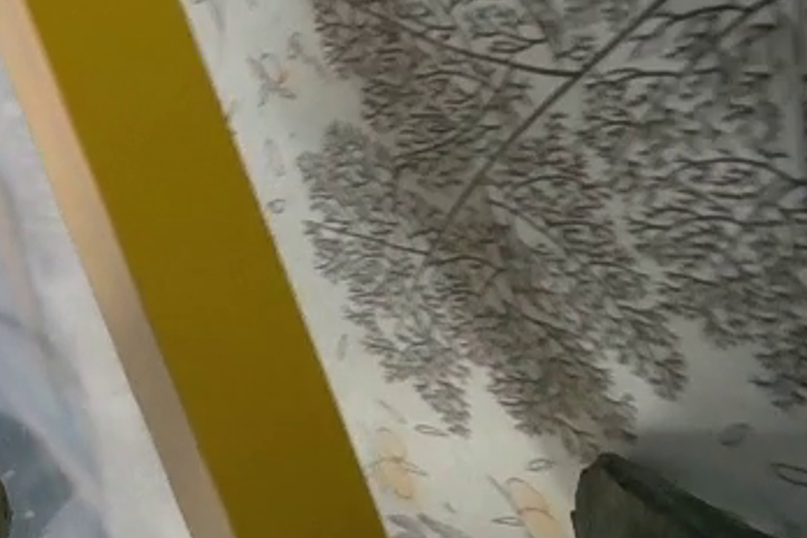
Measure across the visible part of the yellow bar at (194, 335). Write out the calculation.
True span ≈ 2.2 cm
Opposite edges: (124, 363), (293, 298)
Span in pixels = √((293 − 124)² + (363 − 298)²) = 181 px
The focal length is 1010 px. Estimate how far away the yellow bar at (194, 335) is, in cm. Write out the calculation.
Distance from the camera = focal length × true span ÷ span in pixels = 1010 × 2.2 ÷ 181 = 12.3 cm
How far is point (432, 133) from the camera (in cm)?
14.5
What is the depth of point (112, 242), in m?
0.12
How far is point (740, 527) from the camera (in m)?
0.11
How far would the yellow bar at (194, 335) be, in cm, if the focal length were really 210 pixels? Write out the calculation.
Distance from the camera = focal length × true span ÷ span in pixels = 210 × 2.2 ÷ 181 = 2.6 cm
